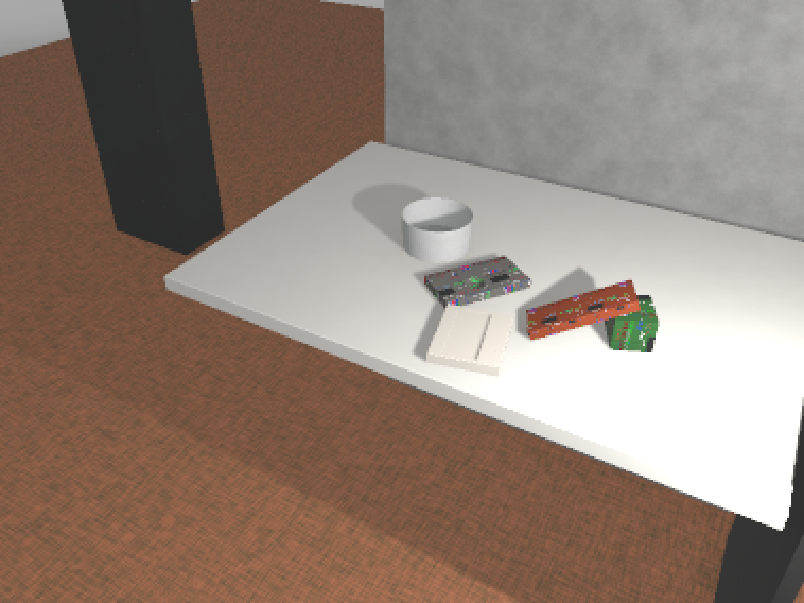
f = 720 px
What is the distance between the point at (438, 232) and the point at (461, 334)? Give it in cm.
Roughly 22.0 cm.
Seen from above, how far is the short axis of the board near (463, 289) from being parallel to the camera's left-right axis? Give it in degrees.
Roughly 66°.
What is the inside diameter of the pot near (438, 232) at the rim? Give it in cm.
Roughly 12.4 cm.
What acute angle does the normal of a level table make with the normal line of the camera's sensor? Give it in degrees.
Roughly 54°.
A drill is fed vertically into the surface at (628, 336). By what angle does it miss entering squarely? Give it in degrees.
Roughly 90°.
